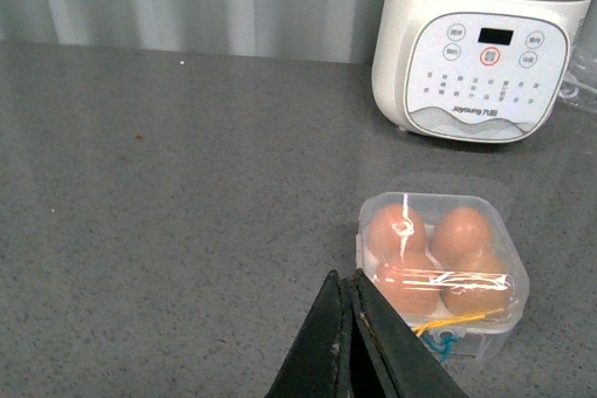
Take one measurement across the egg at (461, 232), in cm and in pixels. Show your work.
Real span ≈ 4.1 cm
Edge pixels: (431, 244), (488, 222)
Span in pixels = √((488 - 431)² + (244 - 222)²) = 61 px
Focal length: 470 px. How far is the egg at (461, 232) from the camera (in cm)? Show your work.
Depth = focal length × real span / span in pixels = 470 × 4.1 / 61 = 31.6 cm
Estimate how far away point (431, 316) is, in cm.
27.7
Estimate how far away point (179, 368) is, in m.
0.284
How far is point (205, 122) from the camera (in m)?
0.556
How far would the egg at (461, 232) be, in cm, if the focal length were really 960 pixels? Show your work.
Depth = focal length × real span / span in pixels = 960 × 4.1 / 61 = 64.5 cm
